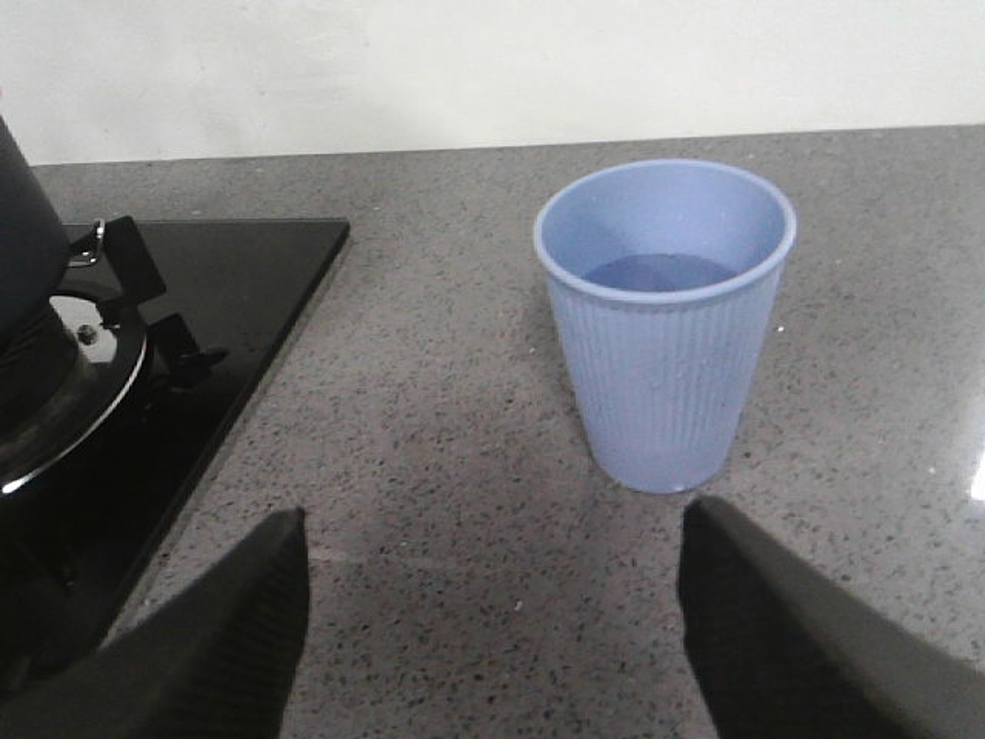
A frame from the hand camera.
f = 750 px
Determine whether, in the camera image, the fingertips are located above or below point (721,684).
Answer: above
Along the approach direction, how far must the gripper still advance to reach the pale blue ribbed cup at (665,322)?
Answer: 11.1 cm
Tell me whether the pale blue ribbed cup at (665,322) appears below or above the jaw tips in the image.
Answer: above
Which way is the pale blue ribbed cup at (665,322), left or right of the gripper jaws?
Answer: right
